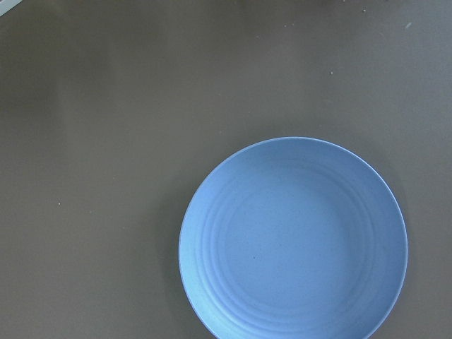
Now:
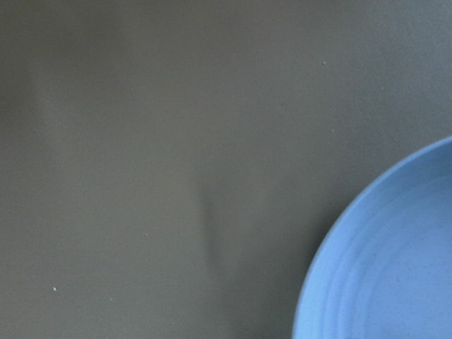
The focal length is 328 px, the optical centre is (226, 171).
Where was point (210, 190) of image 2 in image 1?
[151, 157]
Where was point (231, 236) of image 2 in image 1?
[160, 183]
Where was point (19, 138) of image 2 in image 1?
[46, 117]
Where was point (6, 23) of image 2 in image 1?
[44, 51]
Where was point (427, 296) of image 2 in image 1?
[259, 223]
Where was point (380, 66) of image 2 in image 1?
[249, 100]
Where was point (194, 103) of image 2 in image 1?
[147, 109]
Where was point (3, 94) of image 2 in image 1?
[38, 91]
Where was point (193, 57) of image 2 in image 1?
[149, 83]
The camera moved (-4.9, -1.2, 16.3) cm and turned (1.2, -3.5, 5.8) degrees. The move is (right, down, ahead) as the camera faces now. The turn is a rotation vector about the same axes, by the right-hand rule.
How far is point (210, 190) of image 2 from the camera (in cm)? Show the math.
Same point in image 1: (151, 157)
Lens distortion: small
With the camera's turn undone = (151, 157) rotated by (-1.2, 3.5, -5.8) degrees = (171, 171)
Disparity in x = 171 - 210 = -39 px
Pixels from centre = 171 - 226 = -55 px
Depth = (focal length · move right - pixels from centre · move ahead) / disparity = (328 · (-4.9) - (-55) · 16.3) / (-39) = (-1607.2 - (-896.5)) / (-39) = -710.7 / (-39) = 18.2 cm
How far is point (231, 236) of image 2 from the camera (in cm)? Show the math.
Same point in image 1: (160, 183)
Lens distortion: small
With the camera's turn undone = (160, 183) rotated by (-1.2, 3.5, -5.8) degrees = (182, 195)
Disparity in x = 182 - 231 = -49 px
Pixels from centre = 182 - 226 = -44 px
Depth = (focal length · move right - pixels from centre · move ahead) / disparity = (328 · (-4.9) - (-44) · 16.3) / (-49) = (-1607.2 - (-717.2)) / (-49) = -890 / (-49) = 18.2 cm
